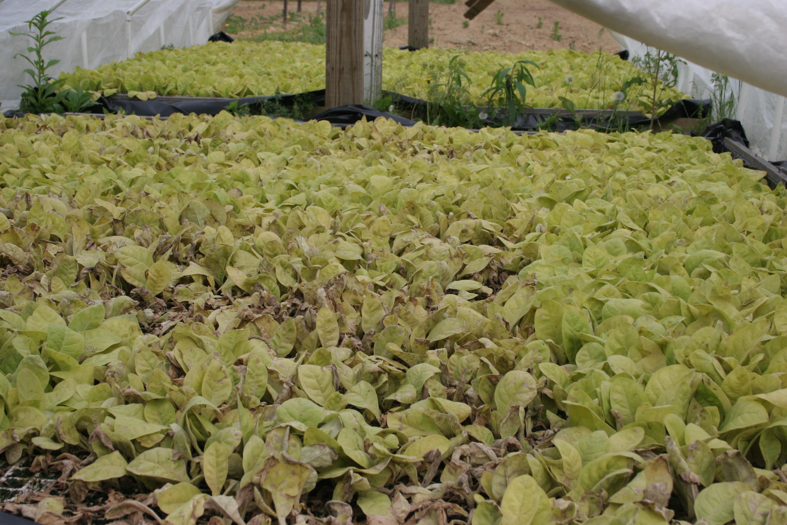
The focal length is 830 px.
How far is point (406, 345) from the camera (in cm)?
179.4
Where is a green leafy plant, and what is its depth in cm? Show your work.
Position in the image: (40, 77)
Edge pixels: (31, 18), (57, 112)
Apparent span = √((57 - 31)² + (112 - 18)²) = 98 px
Physical span ≈ 40.0 cm
Distance from the camera = focal length × physical span / apparent span = 830 × 40.0 / 98 = 338.8 cm
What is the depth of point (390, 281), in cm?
195.7
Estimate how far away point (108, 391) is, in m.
1.67
